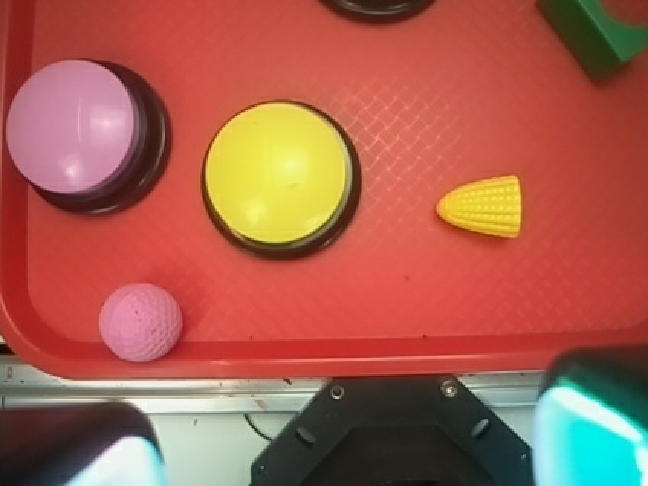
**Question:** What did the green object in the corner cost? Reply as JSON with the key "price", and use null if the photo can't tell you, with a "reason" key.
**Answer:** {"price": null, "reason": "The photo doesn't show what it cost, so I can't tell."}

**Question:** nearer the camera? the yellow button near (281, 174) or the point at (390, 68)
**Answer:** the yellow button near (281, 174)

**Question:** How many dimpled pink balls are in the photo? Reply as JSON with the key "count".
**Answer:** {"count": 1}

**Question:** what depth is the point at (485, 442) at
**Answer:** approximately 25.5 centimetres

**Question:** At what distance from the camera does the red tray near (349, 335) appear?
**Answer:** approximately 28.5 centimetres

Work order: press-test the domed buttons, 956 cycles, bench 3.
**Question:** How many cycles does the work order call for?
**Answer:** The work order calls for 956 cycles.

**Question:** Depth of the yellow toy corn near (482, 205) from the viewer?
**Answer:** approximately 26.2 centimetres

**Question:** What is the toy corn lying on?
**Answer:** The red tray

